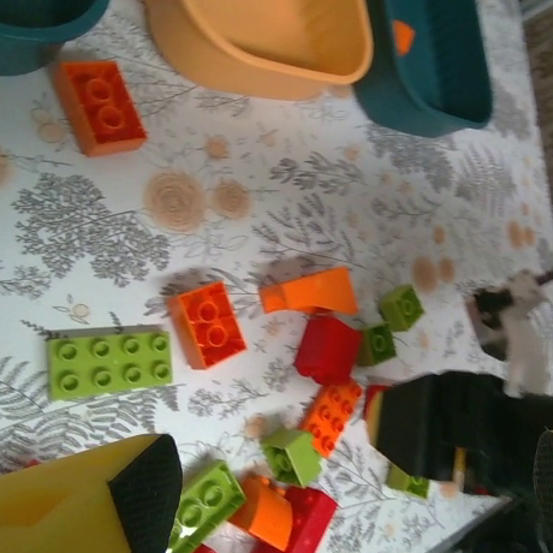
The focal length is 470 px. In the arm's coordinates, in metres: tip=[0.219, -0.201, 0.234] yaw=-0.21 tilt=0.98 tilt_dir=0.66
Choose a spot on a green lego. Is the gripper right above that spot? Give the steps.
Green lego: pixel (88, 366)
Where the gripper would land: (69, 420)
Error right in the image ~ 0.003 m
Error up in the image ~ 0.028 m
Image right, in the arm's axes = (cos(yaw), sin(yaw)) = (cos(-0.21), sin(-0.21)) = (0.978, -0.208)
Image up, in the arm's axes = (-sin(yaw), cos(yaw)) = (0.208, 0.978)
Move = error right * image right + error up * image up = 0.003 * (0.978, -0.208) + 0.028 * (0.208, 0.978) = (0.009, 0.027) m
New position = tip + move = (0.219, -0.201) + (0.009, 0.027) = (0.228, -0.174) m
Distance to move = sqrt(0.009**2 + 0.027**2) = 0.028 m
Lined up (within 0.02 m)? 0.028 >= 0.02, so no
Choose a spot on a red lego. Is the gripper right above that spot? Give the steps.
Red lego: pixel (315, 507)
Where the gripper would land: (69, 420)
Error right in the image ~ 0.146 m
Error up in the image ~ -0.061 m
Image right, in the arm's axes = (cos(yaw), sin(yaw)) = (cos(-0.21), sin(-0.21)) = (0.978, -0.208)
Image up, in the arm's axes = (-sin(yaw), cos(yaw)) = (0.208, 0.978)
Move = error right * image right + error up * image up = 0.146 * (0.978, -0.208) + (-0.061) * (0.208, 0.978) = (0.130, -0.090) m
New position = tip + move = (0.219, -0.201) + (0.130, -0.090) = (0.349, -0.291) m
Distance to move = sqrt(0.130**2 + (-0.090)**2) = 0.158 m
Lined up (within 0.02 m)? 0.158 >= 0.02, so no
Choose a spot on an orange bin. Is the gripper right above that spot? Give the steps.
Orange bin: pixel (286, 47)
Where the gripper would land: (69, 420)
Error right in the image ~ 0.124 m
Error up in the image ~ 0.295 m
Image right, in the arm's axes = (cos(yaw), sin(yaw)) = (cos(-0.21), sin(-0.21)) = (0.978, -0.208)
Image up, in the arm's axes = (-sin(yaw), cos(yaw)) = (0.208, 0.978)
Move = error right * image right + error up * image up = 0.124 * (0.978, -0.208) + 0.295 * (0.208, 0.978) = (0.183, 0.263) m
New position = tip + move = (0.219, -0.201) + (0.183, 0.263) = (0.402, 0.062) m
Distance to move = sqrt(0.183**2 + 0.263**2) = 0.320 m
Lined up (within 0.02 m)? 0.320 >= 0.02, so no
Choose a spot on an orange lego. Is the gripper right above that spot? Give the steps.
Orange lego: pixel (91, 89)
Where the gripper would land: (69, 420)
Error right in the image ~ -0.015 m (as if seen from straight overhead; perspective puts the point's pixel right of the landing spot)
Error up in the image ~ 0.182 m
Image right, in the arm's axes = (cos(yaw), sin(yaw)) = (cos(-0.21), sin(-0.21)) = (0.978, -0.208)
Image up, in the arm's axes = (-sin(yaw), cos(yaw)) = (0.208, 0.978)
Move = error right * image right + error up * image up = -0.015 * (0.978, -0.208) + 0.182 * (0.208, 0.978) = (0.023, 0.181) m
New position = tip + move = (0.219, -0.201) + (0.023, 0.181) = (0.242, -0.020) m
Distance to move = sqrt(0.023**2 + 0.181**2) = 0.182 m
Lined up (within 0.02 m)? 0.182 >= 0.02, so no
